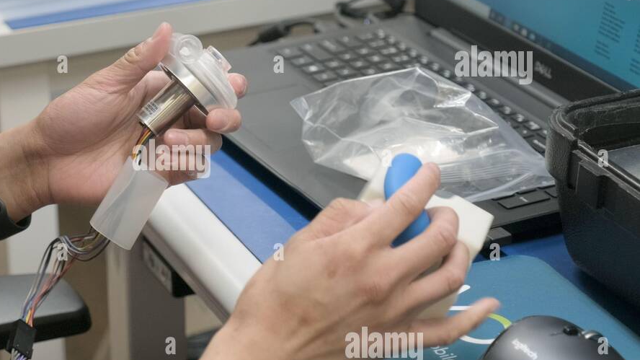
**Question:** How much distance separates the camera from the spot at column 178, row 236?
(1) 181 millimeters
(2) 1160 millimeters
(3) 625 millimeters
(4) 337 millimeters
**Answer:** 2

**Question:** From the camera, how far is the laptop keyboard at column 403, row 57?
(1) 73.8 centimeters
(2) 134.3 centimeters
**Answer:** 2

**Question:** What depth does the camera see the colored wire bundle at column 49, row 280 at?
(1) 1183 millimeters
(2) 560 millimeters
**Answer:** 1

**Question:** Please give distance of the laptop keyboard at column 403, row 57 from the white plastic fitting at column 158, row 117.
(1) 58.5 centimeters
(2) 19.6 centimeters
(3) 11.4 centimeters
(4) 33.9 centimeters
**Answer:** 4

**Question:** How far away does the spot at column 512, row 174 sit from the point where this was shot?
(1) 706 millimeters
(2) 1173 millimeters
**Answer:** 2

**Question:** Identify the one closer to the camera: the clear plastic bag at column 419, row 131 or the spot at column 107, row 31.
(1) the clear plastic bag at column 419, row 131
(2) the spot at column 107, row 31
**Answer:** 1

